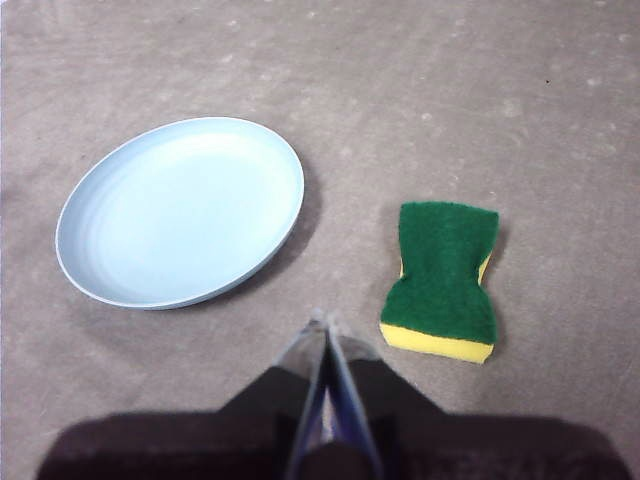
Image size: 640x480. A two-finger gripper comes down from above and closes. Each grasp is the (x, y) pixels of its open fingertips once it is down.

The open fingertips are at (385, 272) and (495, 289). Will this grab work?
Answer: Yes

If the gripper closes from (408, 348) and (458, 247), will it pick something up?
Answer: No

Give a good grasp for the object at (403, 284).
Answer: [[383, 277], [499, 293]]

